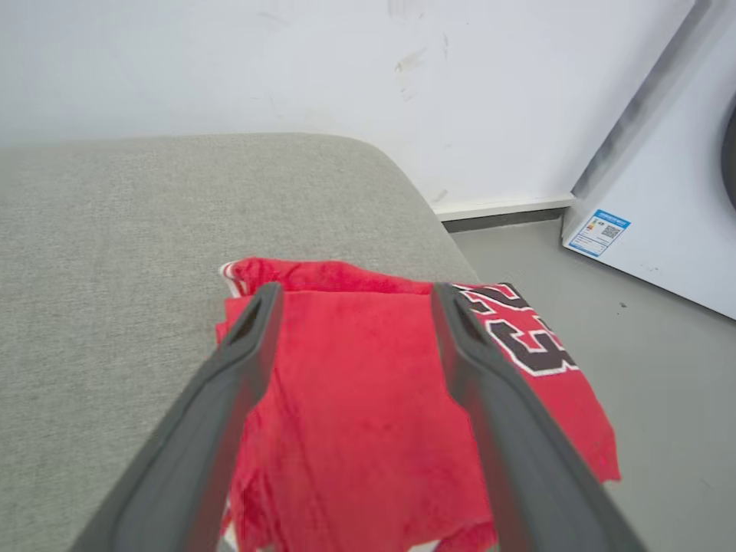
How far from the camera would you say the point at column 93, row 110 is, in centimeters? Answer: 44.7 cm.
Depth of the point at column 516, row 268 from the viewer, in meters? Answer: 0.839 m.
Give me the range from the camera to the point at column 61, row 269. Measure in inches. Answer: 8.7 in.
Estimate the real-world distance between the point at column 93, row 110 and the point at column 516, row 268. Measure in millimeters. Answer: 802 mm.
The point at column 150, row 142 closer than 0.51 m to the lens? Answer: Yes.
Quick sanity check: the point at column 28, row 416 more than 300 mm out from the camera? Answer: No.
